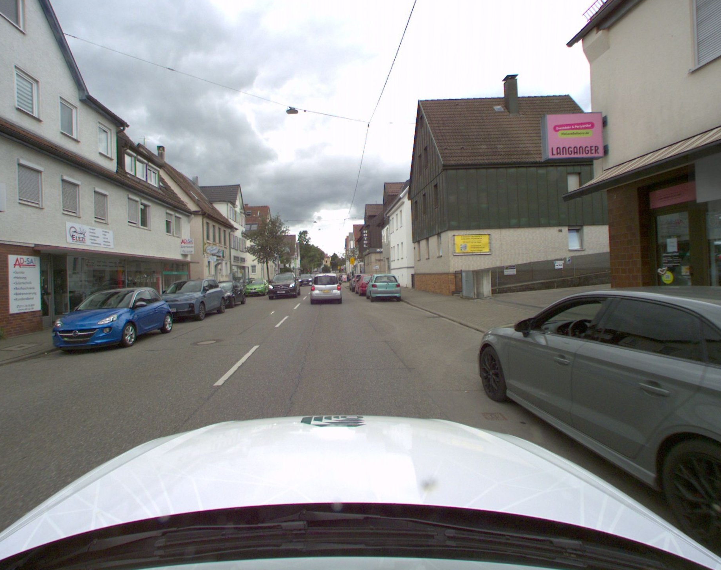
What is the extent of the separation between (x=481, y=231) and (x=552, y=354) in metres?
18.4

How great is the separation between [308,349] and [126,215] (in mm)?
14088

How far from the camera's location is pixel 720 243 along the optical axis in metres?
8.74

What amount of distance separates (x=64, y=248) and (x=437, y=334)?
1248cm

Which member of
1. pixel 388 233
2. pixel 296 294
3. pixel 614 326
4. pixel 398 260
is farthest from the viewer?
pixel 388 233

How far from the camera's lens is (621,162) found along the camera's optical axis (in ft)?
28.2

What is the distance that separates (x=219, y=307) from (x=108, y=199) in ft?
21.5

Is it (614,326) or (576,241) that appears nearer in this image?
(614,326)

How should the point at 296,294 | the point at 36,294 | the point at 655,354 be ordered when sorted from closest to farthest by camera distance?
1. the point at 655,354
2. the point at 36,294
3. the point at 296,294

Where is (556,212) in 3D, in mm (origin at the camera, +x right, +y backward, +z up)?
(10213, -21133, 3842)

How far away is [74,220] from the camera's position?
13.2m

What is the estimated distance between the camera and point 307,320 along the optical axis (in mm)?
12954

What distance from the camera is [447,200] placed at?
814 inches

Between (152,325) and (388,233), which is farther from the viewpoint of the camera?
(388,233)

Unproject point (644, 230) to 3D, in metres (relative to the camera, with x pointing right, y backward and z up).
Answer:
(5.83, -8.46, 1.12)

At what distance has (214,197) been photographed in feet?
124

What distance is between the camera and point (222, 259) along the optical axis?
30.8 meters

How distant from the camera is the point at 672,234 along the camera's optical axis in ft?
28.4

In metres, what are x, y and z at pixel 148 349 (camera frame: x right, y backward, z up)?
(-4.98, -8.55, -1.50)

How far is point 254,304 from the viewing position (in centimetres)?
2223

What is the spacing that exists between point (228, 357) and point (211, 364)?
464 millimetres

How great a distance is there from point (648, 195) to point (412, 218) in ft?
67.1

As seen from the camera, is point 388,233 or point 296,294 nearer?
point 296,294
